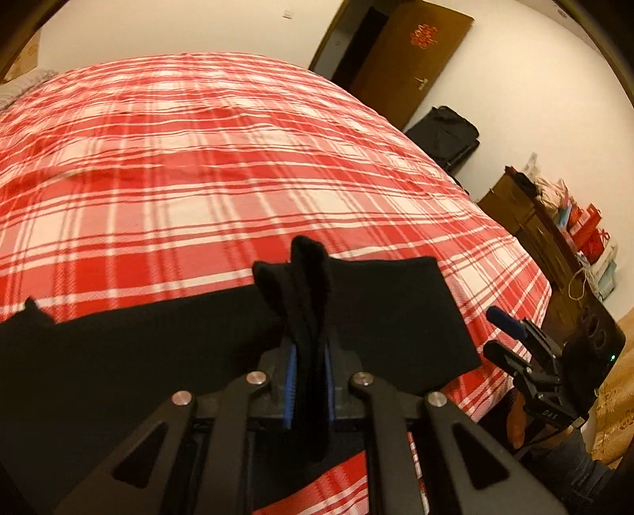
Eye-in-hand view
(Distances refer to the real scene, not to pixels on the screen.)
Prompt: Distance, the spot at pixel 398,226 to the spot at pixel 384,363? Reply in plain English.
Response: Best guess: 8.5 in.

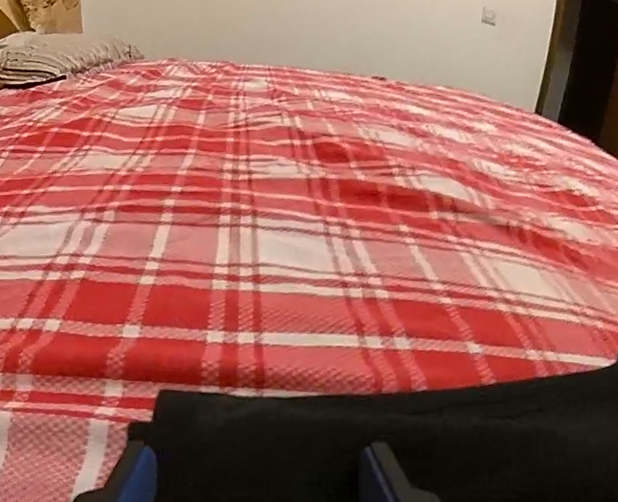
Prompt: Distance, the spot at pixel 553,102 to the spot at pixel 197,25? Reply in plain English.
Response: Best guess: 147.0 in.

